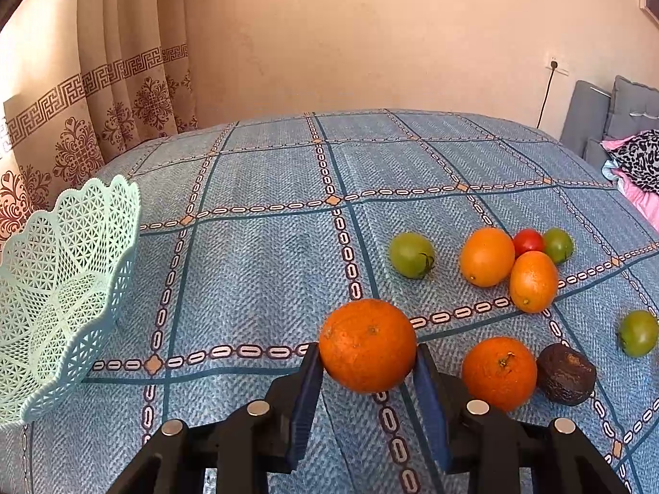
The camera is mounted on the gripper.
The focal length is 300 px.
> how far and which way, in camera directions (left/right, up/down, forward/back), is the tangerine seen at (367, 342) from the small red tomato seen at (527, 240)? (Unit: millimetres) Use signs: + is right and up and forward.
(-119, -50, -94)
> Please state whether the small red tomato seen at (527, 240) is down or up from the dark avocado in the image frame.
up
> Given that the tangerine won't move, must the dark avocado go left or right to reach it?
left
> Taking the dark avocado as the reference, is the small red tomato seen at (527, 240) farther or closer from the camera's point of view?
farther
